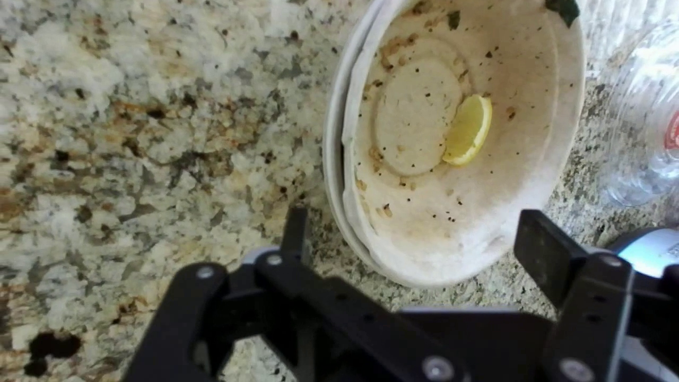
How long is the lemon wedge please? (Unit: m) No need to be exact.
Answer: 0.05
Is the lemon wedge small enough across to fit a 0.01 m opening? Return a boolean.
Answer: false
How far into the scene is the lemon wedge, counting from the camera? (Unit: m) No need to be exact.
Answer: 0.30
